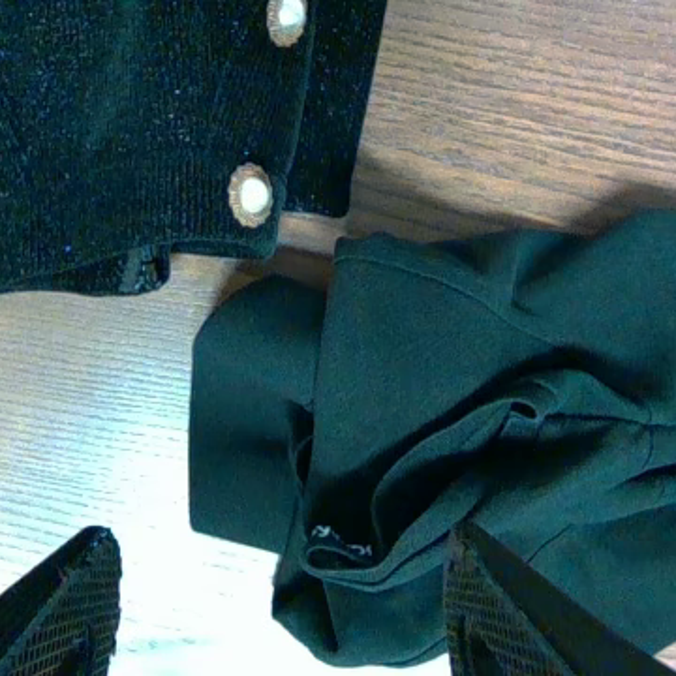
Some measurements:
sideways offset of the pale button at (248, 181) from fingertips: Left: 0.7 centimetres
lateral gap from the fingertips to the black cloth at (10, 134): Left: 10.5 centimetres
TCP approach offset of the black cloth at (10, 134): 18.9 centimetres
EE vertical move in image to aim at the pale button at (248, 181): Up
